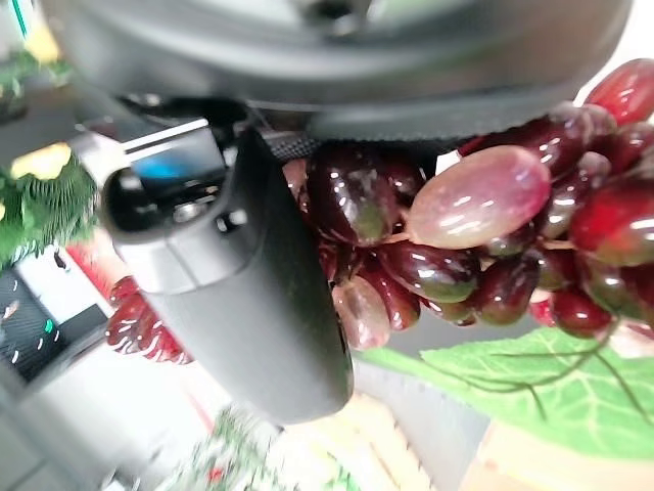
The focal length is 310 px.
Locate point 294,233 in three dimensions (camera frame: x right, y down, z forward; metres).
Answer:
(-0.006, -0.004, 0.065)

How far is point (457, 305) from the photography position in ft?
0.336

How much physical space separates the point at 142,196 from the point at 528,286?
0.104 meters

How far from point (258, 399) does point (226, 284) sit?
1.64 inches

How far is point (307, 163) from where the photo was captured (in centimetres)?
8.3

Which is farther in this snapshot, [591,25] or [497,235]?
[497,235]

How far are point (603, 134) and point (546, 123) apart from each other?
23 mm

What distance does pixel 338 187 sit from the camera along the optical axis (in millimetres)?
76

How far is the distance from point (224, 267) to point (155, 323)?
0.072 metres

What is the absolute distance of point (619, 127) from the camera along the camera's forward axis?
0.297 ft

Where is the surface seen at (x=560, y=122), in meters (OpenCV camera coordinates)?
(0.060, -0.034, 0.079)

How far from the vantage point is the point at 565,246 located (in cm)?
9.0

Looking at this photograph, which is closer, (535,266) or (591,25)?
(591,25)

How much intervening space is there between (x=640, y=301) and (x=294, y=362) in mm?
92

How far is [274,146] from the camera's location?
7.5 centimetres

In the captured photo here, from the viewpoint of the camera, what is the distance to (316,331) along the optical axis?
7.5cm

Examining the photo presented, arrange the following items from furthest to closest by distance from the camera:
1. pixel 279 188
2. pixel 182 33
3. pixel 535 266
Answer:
pixel 535 266 > pixel 279 188 > pixel 182 33

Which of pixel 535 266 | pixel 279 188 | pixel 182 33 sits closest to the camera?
pixel 182 33

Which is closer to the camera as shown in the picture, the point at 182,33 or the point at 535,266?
the point at 182,33

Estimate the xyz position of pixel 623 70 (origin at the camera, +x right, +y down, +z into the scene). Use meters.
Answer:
(0.098, -0.060, 0.099)

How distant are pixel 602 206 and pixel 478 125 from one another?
0.042 m

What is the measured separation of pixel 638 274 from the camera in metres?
0.080

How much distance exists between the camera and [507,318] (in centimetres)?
9.6
